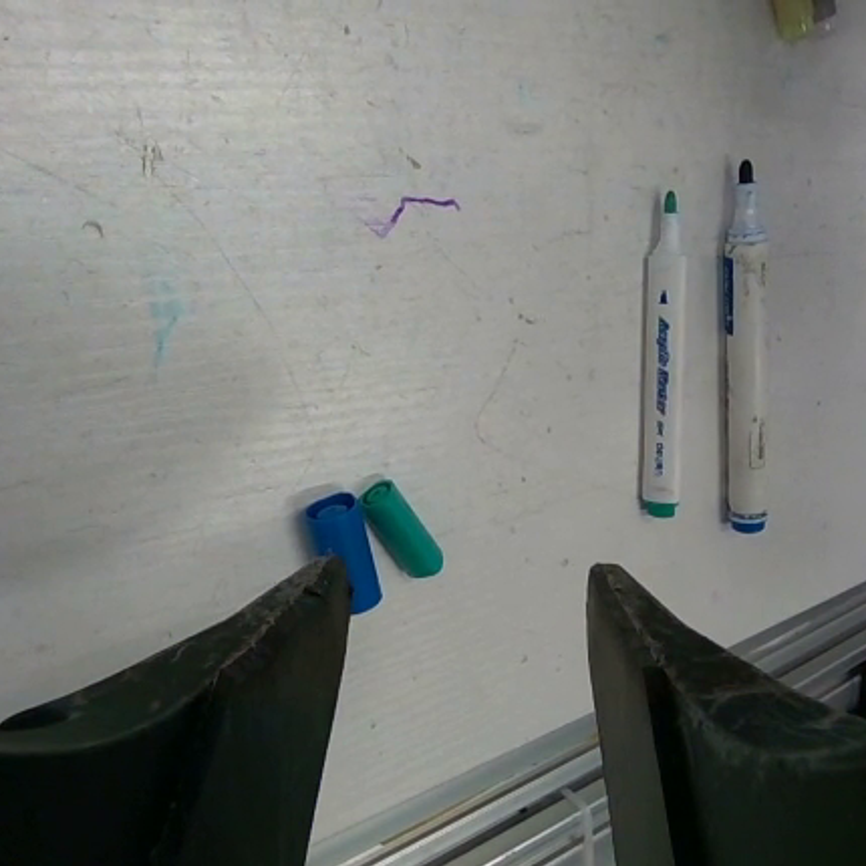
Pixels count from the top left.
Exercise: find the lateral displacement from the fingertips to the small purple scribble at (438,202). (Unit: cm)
1.0 centimetres to the left
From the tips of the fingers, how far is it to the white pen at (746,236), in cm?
18.4 centimetres
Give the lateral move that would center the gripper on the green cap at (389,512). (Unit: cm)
2.4 centimetres to the left
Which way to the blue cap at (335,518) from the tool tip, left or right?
left
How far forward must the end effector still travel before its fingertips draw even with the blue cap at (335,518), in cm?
4.6 centimetres
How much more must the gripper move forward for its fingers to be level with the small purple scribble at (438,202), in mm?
116 millimetres
